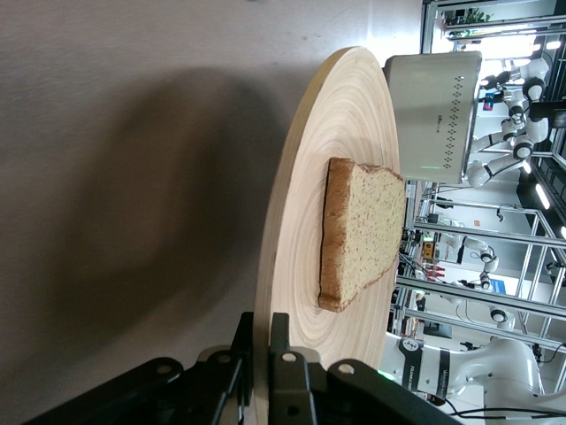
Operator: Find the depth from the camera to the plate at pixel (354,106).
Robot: approx. 25.1 centimetres
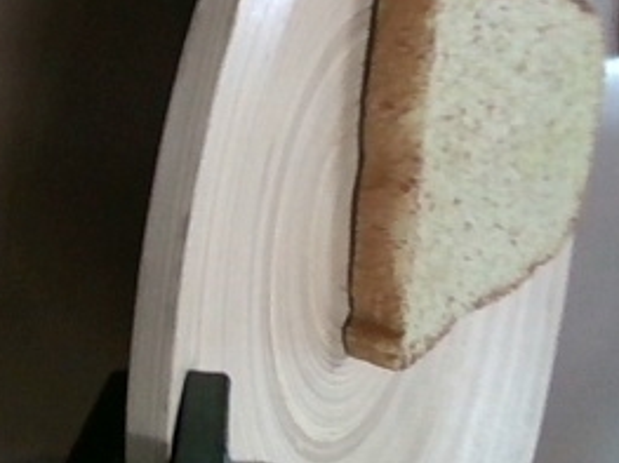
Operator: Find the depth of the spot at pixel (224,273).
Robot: approx. 20.4 centimetres
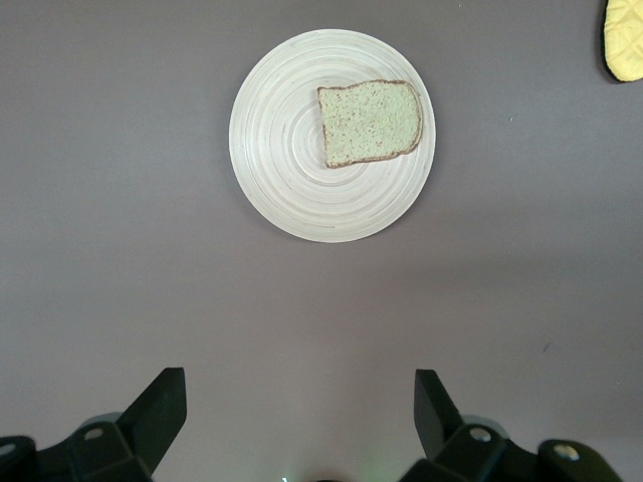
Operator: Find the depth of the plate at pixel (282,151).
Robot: approx. 59.5 centimetres
